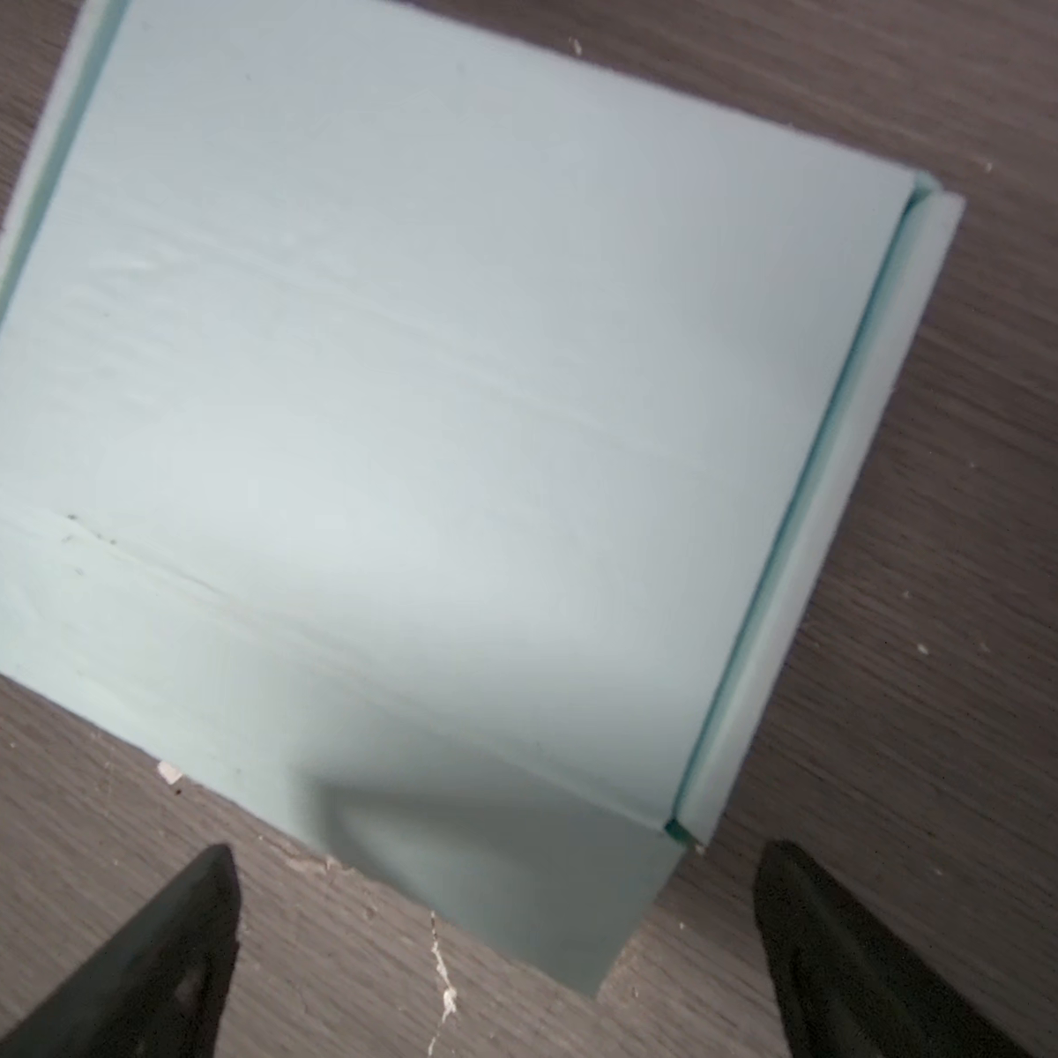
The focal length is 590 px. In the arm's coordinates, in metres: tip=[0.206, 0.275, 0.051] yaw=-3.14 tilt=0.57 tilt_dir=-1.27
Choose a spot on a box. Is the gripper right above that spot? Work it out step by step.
Box: at (437, 336)
Spot straight below the gripper: (497, 867)
Error right in the image ≈ -0.009 m
Error up in the image ≈ 0.081 m
Image right, in the arm's axes = (cos(yaw), sin(yaw)) = (cos(-3.14), sin(-3.14)) = (-1.000, -0.002)
Image up, in the arm's axes = (-sin(yaw), cos(yaw)) = (0.002, -1.000)
Move = error right × image right + error up × image up = -0.009 × (-1.000, -0.002) + 0.081 × (0.002, -1.000) = (0.009, -0.081) m
New position = tip + move = (0.206, 0.275) + (0.009, -0.081) = (0.215, 0.194) m
Distance to move = √(0.009² + (-0.081)²) = 0.081 m
Lined up (within 0.02 m)? 0.081 ≥ 0.02, so no
